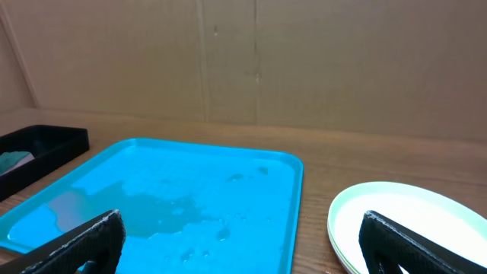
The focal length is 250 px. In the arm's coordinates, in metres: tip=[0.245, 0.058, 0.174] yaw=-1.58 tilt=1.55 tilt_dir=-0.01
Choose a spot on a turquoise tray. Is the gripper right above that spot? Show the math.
Turquoise tray: at (205, 198)
Spot straight below the gripper: below the picture
Offset right in the picture ≈ -0.065 m
Offset up in the picture ≈ 0.240 m
Picture right, in the arm's axes = (cos(yaw), sin(yaw)) = (cos(-1.58), sin(-1.58)) = (-0.009, -1.000)
Picture up, in the arm's axes = (-sin(yaw), cos(yaw)) = (1.000, -0.009)
Move = offset right · picture right + offset up · picture up = -0.065 · (-0.009, -1.000) + 0.240 · (1.000, -0.009) = (0.241, 0.063) m
Target = tip + move = (0.245, 0.058) + (0.241, 0.063) = (0.486, 0.121) m
Distance to move = √(0.241² + 0.063²) = 0.249 m
Lined up (within 0.02 m)? 0.249 ≥ 0.02, so no
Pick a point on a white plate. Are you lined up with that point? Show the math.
White plate: at (421, 209)
Spot straight below the gripper: below the picture
Offset right in the picture ≈ 0.236 m
Offset up in the picture ≈ 0.186 m
Picture right, in the arm's axes = (cos(yaw), sin(yaw)) = (cos(-1.58), sin(-1.58)) = (-0.009, -1.000)
Picture up, in the arm's axes = (-sin(yaw), cos(yaw)) = (1.000, -0.009)
Move = offset right · picture right + offset up · picture up = 0.236 · (-0.009, -1.000) + 0.186 · (1.000, -0.009) = (0.184, -0.238) m
Target = tip + move = (0.245, 0.058) + (0.184, -0.238) = (0.429, -0.180) m
Distance to move = √(0.184² + (-0.238)²) = 0.301 m
Lined up (within 0.02 m)? 0.301 ≥ 0.02, so no
